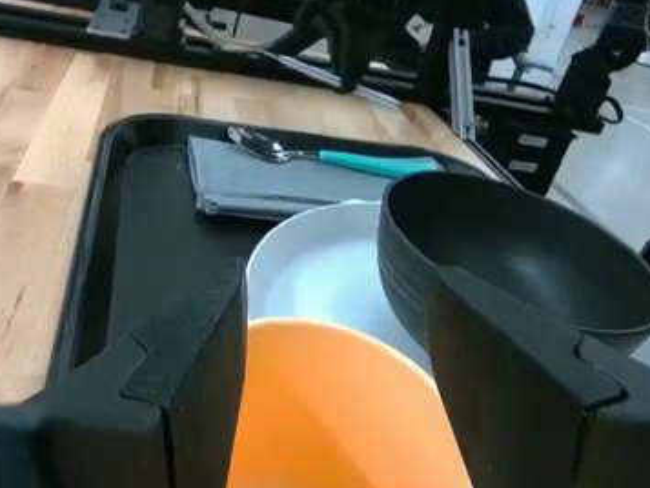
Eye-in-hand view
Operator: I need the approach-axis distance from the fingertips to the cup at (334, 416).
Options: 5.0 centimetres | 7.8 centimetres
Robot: 7.8 centimetres
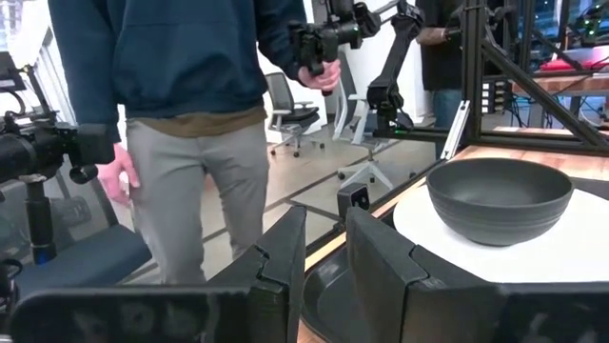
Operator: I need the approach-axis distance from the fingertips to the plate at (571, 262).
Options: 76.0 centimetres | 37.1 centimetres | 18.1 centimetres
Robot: 18.1 centimetres
